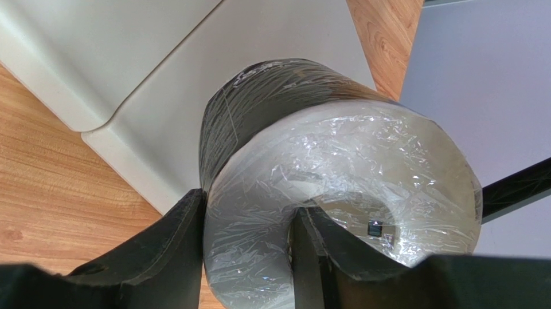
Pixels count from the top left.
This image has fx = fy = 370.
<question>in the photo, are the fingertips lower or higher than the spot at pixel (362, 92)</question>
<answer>Lower</answer>
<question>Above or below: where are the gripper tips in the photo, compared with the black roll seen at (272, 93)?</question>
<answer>Below</answer>
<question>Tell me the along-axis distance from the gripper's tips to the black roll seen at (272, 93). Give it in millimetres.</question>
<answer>34 mm</answer>
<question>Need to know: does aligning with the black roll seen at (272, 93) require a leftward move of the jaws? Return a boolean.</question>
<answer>False</answer>
